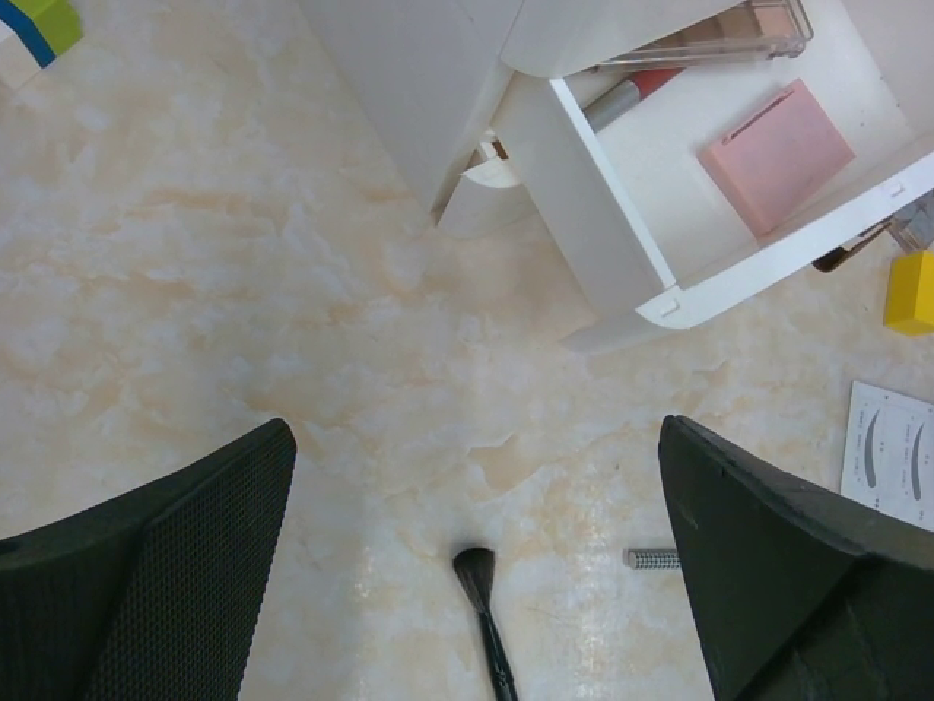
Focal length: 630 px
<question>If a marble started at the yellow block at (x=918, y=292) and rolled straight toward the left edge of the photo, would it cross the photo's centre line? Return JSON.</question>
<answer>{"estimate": "yes"}</answer>
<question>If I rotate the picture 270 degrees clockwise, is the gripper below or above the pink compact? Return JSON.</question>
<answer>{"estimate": "below"}</answer>
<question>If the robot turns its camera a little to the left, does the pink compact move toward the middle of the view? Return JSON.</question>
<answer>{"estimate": "no"}</answer>
